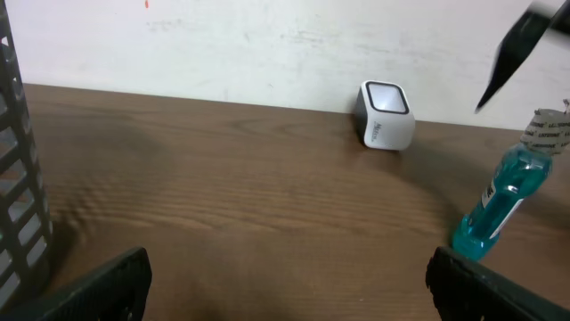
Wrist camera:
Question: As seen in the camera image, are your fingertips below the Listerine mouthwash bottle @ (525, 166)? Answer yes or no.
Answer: yes

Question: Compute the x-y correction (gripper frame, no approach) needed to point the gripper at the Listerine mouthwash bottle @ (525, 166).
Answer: 21.9 cm to the right, 4.7 cm down

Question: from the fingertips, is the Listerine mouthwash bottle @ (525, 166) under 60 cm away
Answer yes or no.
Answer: yes

